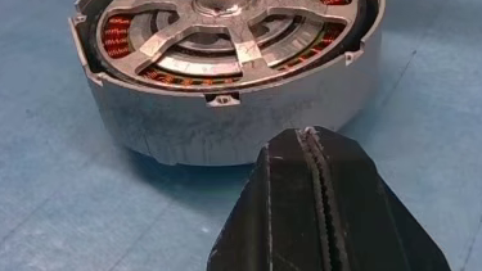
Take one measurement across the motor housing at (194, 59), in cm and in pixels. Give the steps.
Real span ≈ 9.2 cm
Edge pixels: (89, 87), (385, 9)
Span in pixels = √((385 - 89)² + (87 - 9)²) = 306 px
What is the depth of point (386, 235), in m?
0.068
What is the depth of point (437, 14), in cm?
21.3
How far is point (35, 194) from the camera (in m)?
0.155
